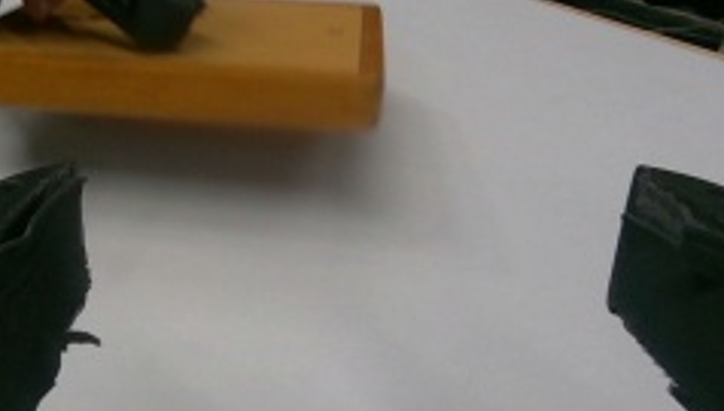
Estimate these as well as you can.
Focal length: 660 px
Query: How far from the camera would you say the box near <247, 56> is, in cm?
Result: 24.3 cm
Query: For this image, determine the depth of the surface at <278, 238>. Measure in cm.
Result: 27.4 cm
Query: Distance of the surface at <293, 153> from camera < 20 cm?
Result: no
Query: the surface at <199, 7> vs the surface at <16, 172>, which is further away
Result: the surface at <16, 172>
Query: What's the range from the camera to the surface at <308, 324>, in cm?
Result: 24.0 cm
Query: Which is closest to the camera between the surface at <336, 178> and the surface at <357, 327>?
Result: the surface at <357, 327>
